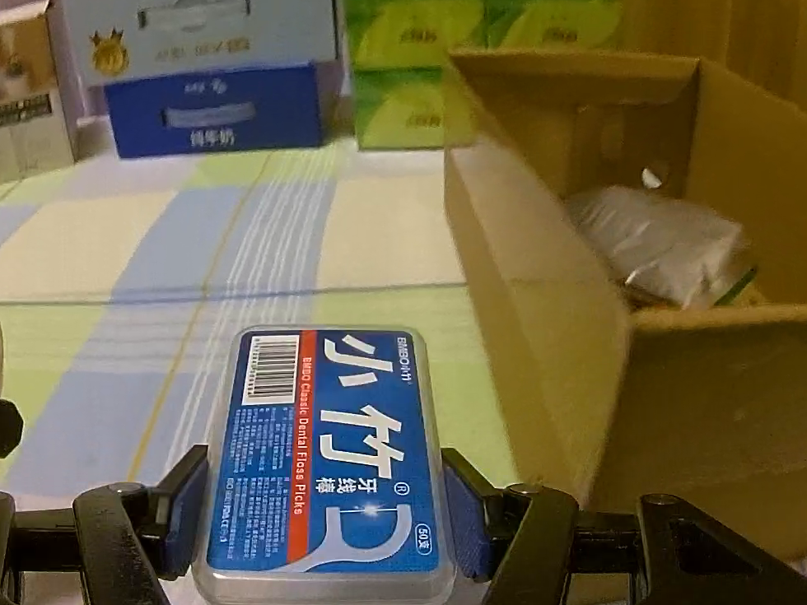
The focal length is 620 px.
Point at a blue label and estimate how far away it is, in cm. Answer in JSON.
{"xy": [323, 485], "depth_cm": 11.2}
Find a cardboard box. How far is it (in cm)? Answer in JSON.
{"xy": [254, 2], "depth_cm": 52.4}
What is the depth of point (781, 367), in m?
0.13
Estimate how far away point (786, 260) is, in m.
0.31
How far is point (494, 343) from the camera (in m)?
0.30
